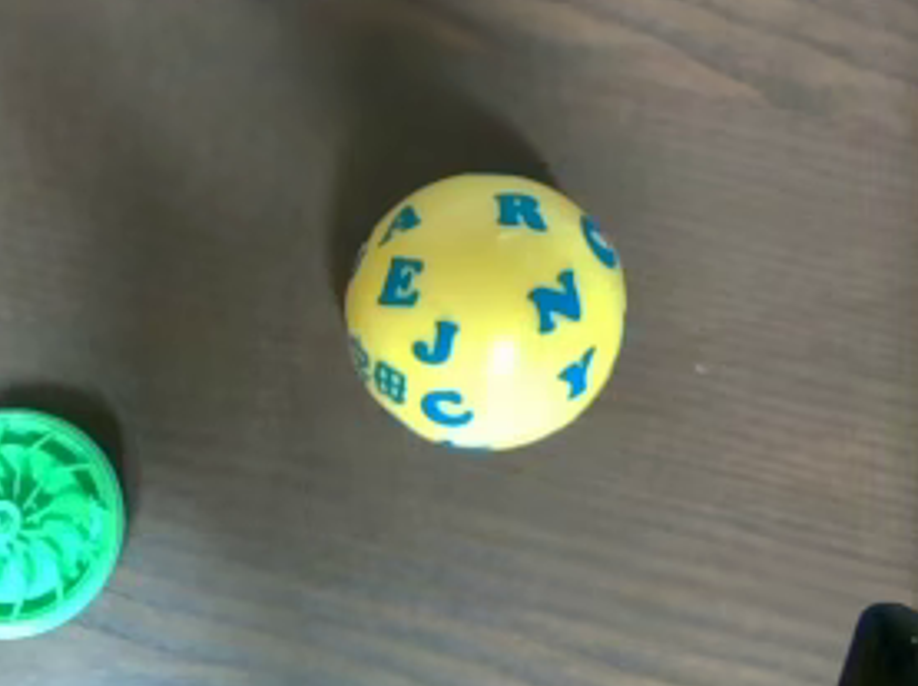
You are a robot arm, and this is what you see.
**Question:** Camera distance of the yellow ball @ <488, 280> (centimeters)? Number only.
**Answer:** 23.0

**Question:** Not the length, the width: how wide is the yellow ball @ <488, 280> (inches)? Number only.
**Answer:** 2.4

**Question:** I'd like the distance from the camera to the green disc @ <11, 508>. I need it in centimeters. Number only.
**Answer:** 24.7

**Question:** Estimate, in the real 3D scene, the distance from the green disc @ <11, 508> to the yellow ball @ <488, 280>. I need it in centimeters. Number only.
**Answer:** 12.0

